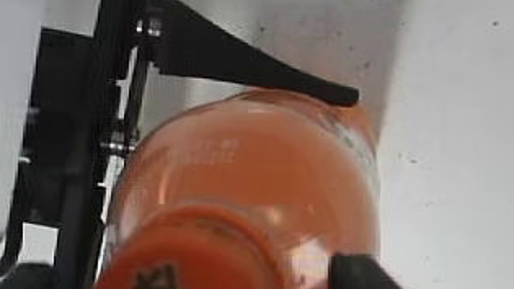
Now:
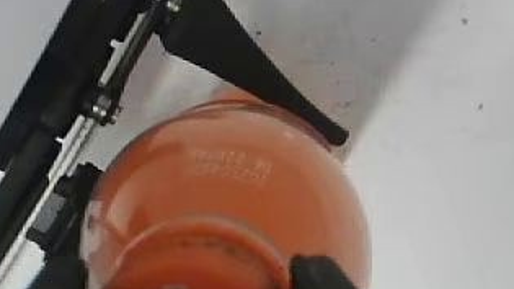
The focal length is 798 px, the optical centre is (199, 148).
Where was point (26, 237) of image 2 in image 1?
hidden
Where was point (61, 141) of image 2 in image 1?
[102, 185]
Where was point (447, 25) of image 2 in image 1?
out of view
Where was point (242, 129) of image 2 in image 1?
[214, 120]
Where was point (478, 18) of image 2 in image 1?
out of view
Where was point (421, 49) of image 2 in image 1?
out of view
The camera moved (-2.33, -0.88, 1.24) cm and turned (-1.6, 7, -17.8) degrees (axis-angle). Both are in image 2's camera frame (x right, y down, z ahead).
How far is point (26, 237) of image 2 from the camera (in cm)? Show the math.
Same point in image 1: hidden, so can't triangulate
Depth by eye ≈ 25.3 cm
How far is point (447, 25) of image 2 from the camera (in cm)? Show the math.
Same point in image 1: out of view, so can't triangulate
Depth by eye ≈ 32.4 cm
